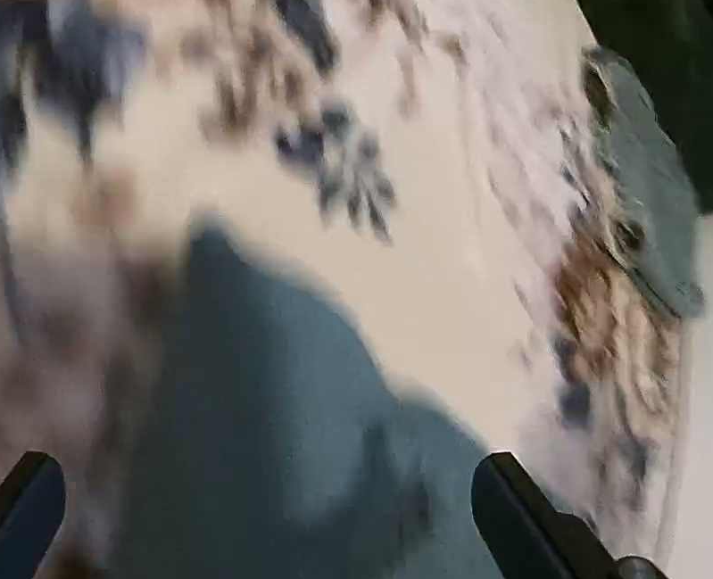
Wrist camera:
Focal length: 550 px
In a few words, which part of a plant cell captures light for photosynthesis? The chloroplast
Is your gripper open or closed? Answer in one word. Open
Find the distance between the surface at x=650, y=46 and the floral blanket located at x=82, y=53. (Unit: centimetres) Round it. 59
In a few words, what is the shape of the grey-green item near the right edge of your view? Elongated, with rounded edges
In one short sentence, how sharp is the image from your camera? The image is rather blurry, especially on the left side.
